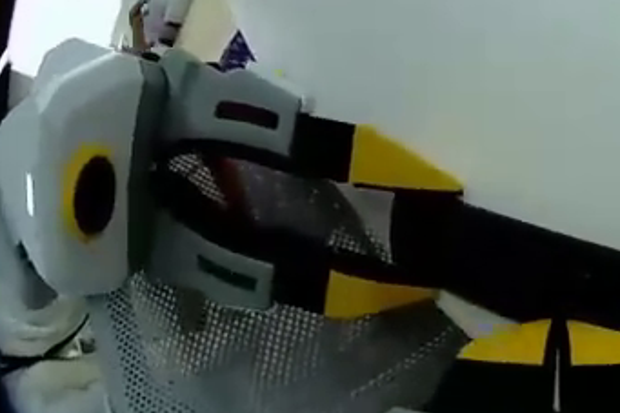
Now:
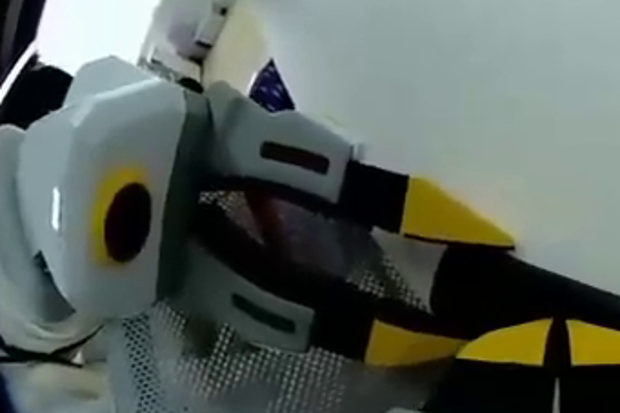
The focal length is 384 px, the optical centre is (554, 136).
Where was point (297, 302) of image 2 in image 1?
[258, 259]
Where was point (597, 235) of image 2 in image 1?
[548, 176]
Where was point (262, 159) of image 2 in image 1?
[216, 119]
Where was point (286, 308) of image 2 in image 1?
[248, 265]
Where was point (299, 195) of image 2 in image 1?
[252, 152]
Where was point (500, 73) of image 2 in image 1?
[453, 19]
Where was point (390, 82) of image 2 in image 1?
[347, 36]
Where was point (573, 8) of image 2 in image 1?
out of view
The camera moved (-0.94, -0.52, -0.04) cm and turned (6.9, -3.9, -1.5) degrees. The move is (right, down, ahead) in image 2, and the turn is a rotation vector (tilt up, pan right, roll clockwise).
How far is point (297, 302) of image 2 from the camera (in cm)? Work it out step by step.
Same point in image 1: (258, 259)
Lens distortion: too large to triangulate
Depth ≈ 10.9 cm
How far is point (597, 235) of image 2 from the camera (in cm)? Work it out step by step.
Same point in image 1: (548, 176)
Lens distortion: small
Without the rotation = (548, 176) rotated by (-6.9, 3.9, 1.5) degrees = (573, 224)
Shift in x = 573 − 597 = -24 px
Pixels from centre = 573 − 554 = 19 px
Depth = (focal length × move right − pixels from centre × move ahead) / shift = (384 × (-0.94) − 19 × (-0.04)) / (-24) = (-360.96 − (-0.76)) / (-24) = -360.2 / (-24) = 15.0 cm
